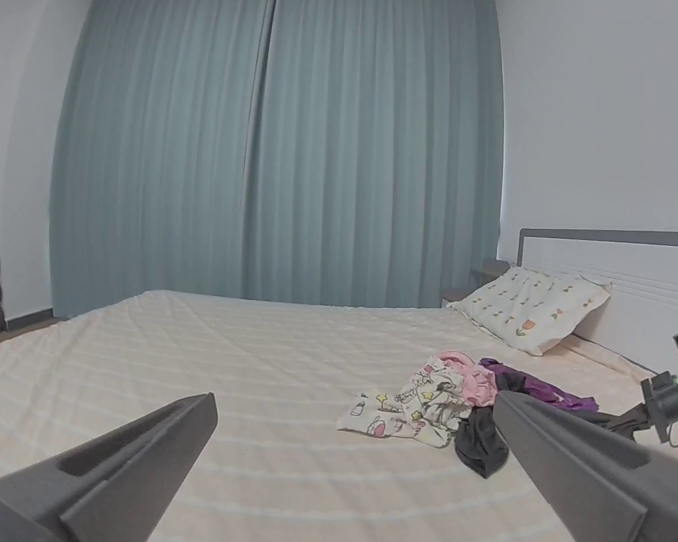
Along the optical axis, pixel (379, 84) lies beyond pixel (562, 127) by 58 centimetres.
Pixel (330, 360) appears at a camera distance of 91 centimetres.
Pixel (202, 13) sits 164 centimetres from the camera.
The camera sees pixel (408, 327) at a depth of 125 centimetres.
Pixel (204, 101) is at a depth of 174 centimetres.
The z-distance from the camera to pixel (445, 157) is 177 centimetres.
